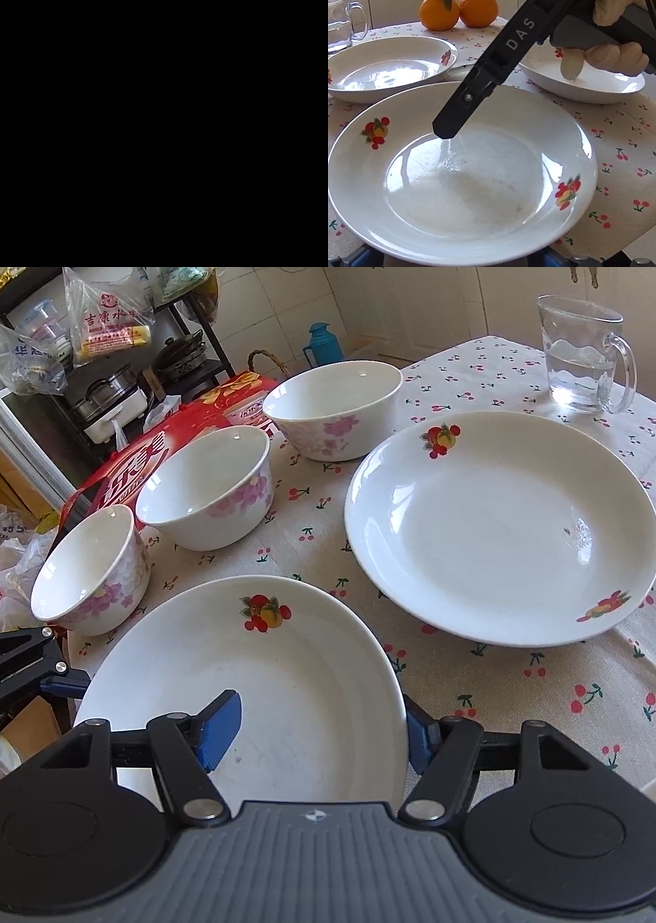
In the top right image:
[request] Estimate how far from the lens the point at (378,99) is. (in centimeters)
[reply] About 26.7 cm from the camera.
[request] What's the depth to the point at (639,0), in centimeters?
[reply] It's roughly 17.8 cm from the lens.
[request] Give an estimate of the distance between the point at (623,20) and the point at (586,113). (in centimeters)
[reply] Roughly 13.4 cm in a straight line.
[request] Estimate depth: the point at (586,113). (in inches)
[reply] I'd estimate 12.0 in.
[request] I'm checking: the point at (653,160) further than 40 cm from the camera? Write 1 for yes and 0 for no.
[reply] 0
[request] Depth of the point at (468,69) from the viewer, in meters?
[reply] About 0.373 m.
